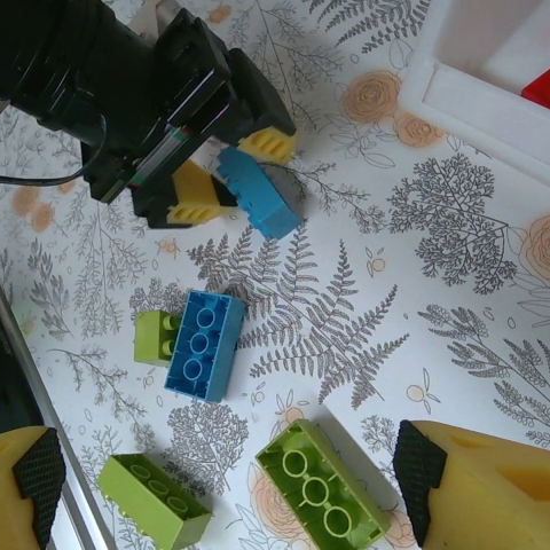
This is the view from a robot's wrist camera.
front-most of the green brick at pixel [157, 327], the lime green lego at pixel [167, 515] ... the lime green lego
